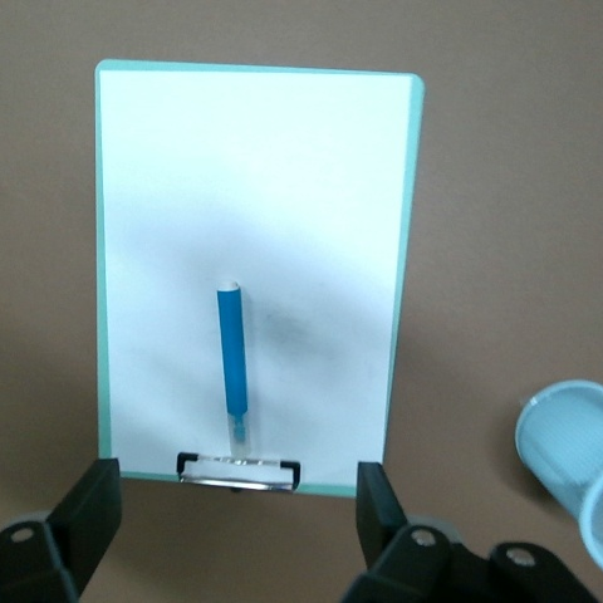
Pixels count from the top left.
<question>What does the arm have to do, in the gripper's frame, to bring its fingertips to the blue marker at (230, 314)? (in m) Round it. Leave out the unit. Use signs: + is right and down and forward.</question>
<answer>(-0.02, -0.03, +0.18)</answer>
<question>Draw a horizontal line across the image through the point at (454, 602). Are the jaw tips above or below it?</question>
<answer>above</answer>
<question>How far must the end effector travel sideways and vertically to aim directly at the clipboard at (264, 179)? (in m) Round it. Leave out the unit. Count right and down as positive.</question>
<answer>(+0.01, -0.13)</answer>
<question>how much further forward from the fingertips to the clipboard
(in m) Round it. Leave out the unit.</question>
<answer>0.19</answer>
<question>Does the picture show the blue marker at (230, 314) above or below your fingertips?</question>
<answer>above</answer>
